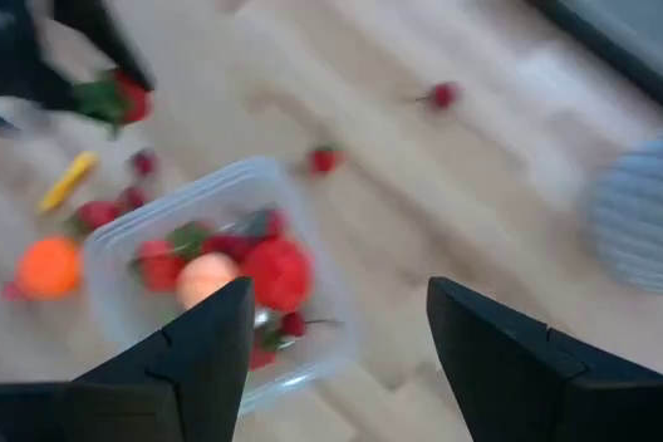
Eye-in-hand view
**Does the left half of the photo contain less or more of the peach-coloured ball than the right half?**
More

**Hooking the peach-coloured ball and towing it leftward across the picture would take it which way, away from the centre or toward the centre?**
Away from the centre

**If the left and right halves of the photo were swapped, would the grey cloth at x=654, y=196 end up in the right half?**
No

